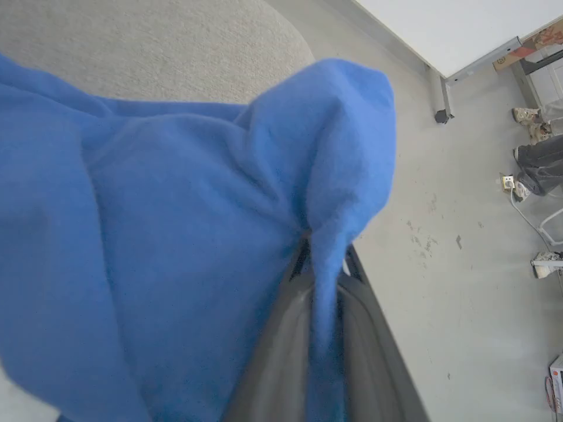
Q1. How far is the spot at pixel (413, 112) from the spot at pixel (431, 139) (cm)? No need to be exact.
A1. 14cm.

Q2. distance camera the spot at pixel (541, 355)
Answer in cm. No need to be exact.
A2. 125cm.

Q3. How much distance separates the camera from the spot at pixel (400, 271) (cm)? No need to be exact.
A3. 87cm.

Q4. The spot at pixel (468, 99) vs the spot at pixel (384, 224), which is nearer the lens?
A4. The spot at pixel (384, 224).

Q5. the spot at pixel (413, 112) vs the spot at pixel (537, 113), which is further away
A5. The spot at pixel (537, 113).

